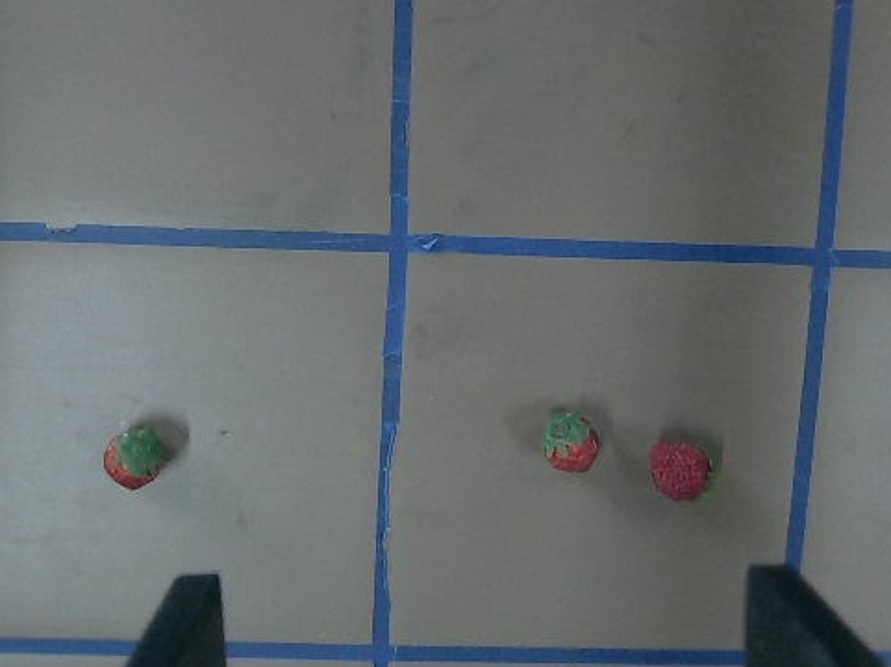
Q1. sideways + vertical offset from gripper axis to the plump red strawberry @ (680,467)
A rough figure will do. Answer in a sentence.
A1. The alignment correction needed for the plump red strawberry @ (680,467) in gripper coordinates is 129 mm to the right and 75 mm down.

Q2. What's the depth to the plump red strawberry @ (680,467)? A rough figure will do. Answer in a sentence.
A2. The estimated depth of the plump red strawberry @ (680,467) from the camera is 465 mm.

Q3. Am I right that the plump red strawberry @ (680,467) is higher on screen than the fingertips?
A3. Yes.

